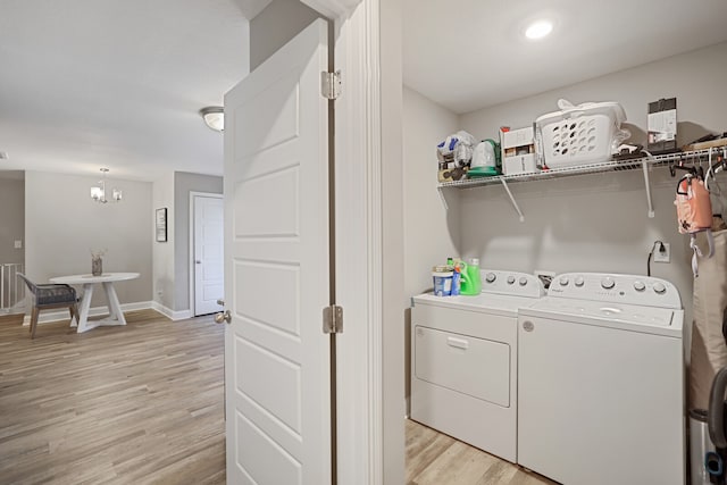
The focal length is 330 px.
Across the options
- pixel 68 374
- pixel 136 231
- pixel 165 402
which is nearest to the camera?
pixel 165 402

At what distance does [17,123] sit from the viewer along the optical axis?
300 centimetres

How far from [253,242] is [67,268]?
577 cm

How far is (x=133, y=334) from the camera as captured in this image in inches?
174

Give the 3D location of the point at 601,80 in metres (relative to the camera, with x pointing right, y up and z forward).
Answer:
(1.54, 1.05, 2.16)

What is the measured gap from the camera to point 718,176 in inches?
70.4

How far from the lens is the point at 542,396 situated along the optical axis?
68.8 inches

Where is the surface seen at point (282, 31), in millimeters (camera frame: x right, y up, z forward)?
(-368, 957, 1514)

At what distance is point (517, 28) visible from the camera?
169 cm

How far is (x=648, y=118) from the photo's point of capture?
1.89m

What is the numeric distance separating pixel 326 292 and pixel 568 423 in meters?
1.48

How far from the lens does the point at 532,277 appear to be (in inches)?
89.5

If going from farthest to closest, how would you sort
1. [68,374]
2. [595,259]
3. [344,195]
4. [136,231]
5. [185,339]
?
[136,231] > [185,339] > [68,374] > [595,259] > [344,195]

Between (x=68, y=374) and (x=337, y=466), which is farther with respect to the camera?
(x=68, y=374)

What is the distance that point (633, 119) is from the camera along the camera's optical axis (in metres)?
2.05

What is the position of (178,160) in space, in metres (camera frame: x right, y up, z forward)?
(-2.48, 1.10, 4.48)

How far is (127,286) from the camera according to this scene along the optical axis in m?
5.77

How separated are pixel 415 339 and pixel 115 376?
2.81 meters

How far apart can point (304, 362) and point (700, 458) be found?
5.99ft

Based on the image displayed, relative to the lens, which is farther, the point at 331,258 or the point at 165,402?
the point at 165,402

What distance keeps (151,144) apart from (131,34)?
230 centimetres

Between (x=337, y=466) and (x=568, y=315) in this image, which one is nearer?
(x=337, y=466)

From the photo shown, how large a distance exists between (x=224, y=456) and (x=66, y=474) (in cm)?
80
